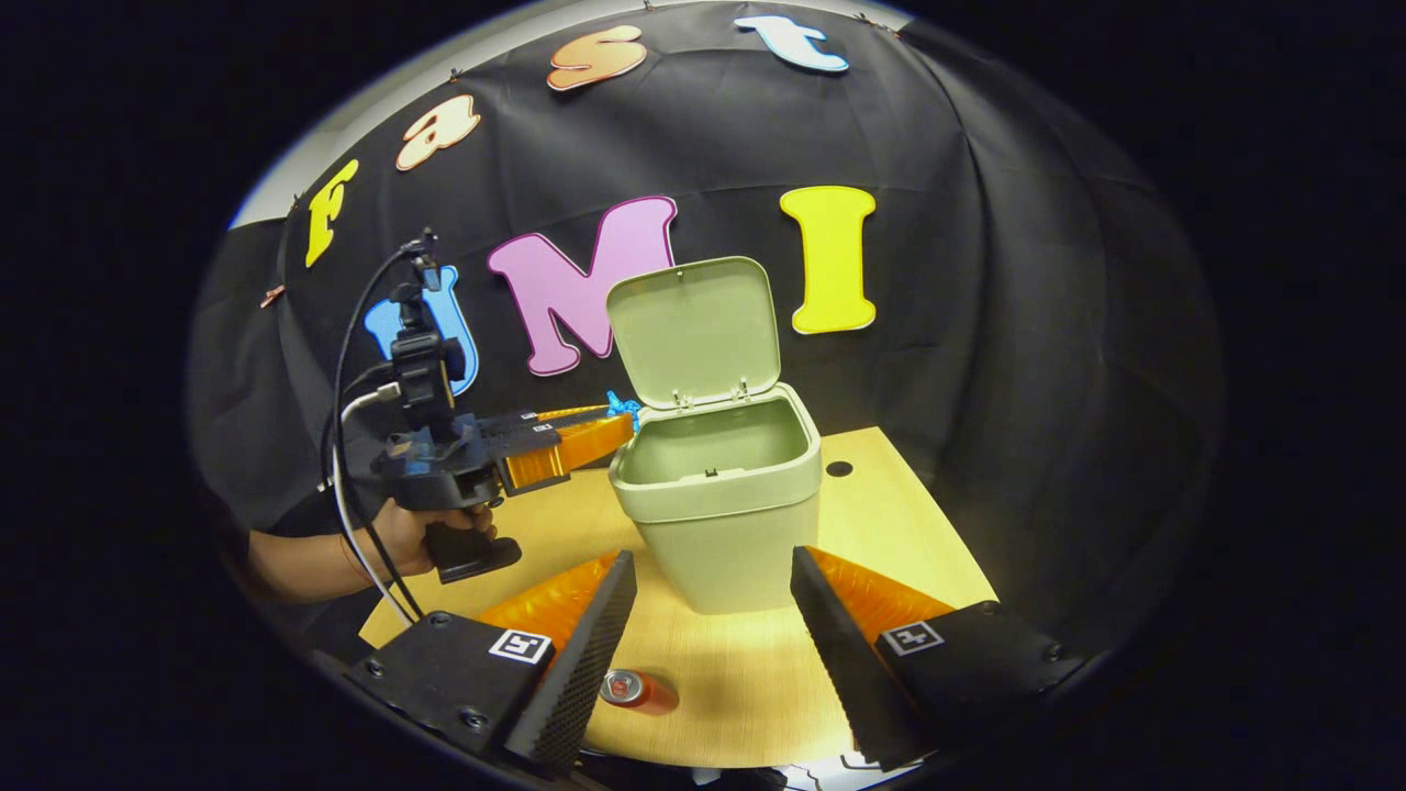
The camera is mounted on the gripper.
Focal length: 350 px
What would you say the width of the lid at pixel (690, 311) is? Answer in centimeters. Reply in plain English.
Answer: The physical width of the lid at pixel (690, 311) comes out to 18.3 centimeters.
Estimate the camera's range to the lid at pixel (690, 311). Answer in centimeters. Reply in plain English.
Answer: In camera coordinates, the lid at pixel (690, 311) has a depth of 37.7 centimeters.
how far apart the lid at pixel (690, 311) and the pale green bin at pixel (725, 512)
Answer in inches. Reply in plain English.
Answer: Taking depth into account, the lid at pixel (690, 311) and the pale green bin at pixel (725, 512) are 9.5 inches apart.
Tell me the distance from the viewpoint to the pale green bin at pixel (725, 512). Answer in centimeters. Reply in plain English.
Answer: Relative to the camera, the pale green bin at pixel (725, 512) sits at a depth of 27.8 centimeters.
